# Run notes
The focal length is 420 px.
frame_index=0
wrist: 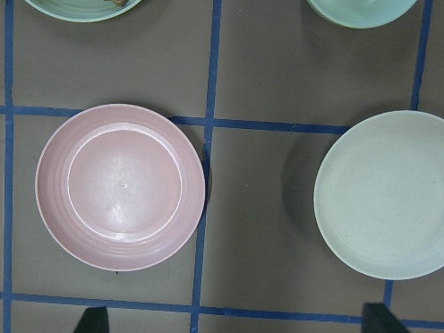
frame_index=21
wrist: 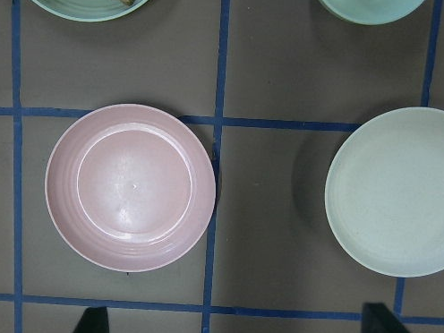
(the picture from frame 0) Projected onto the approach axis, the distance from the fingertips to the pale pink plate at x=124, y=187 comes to 354mm.
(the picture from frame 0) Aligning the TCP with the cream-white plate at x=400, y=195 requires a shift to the right.
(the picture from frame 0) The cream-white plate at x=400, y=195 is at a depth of 505mm.
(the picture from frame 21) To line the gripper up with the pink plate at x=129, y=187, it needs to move 102mm to the left.
